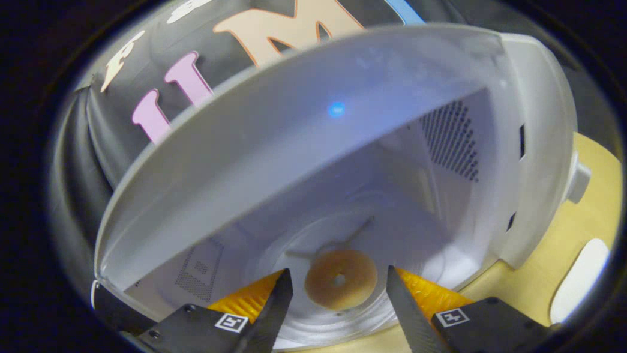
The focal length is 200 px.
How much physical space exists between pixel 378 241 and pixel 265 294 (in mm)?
160

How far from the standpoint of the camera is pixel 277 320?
81 mm

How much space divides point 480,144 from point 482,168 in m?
0.018

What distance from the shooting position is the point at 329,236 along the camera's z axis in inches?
9.95

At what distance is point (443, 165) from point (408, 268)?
12.4 centimetres

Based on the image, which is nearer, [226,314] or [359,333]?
[226,314]

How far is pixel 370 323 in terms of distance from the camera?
4.94 inches

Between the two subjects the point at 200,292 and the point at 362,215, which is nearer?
the point at 200,292

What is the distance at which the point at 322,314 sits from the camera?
5.95 inches

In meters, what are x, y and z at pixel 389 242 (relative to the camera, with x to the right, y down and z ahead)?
(0.089, 0.088, 0.200)

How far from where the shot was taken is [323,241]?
9.89 inches

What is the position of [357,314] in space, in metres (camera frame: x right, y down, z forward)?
(0.039, 0.153, 0.138)

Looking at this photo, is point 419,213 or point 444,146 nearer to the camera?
point 444,146

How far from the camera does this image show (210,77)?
1.195 ft

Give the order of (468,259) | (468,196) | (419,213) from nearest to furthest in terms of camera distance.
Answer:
(468,196) < (468,259) < (419,213)

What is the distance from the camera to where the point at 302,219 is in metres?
0.307

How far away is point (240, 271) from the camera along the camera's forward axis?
24.3 centimetres

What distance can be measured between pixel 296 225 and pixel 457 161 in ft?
0.850

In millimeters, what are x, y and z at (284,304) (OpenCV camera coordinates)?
(-24, 99, 104)

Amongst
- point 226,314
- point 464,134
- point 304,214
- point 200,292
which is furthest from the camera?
point 304,214

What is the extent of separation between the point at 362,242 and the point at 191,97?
52.0 centimetres

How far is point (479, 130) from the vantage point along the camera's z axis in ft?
0.225
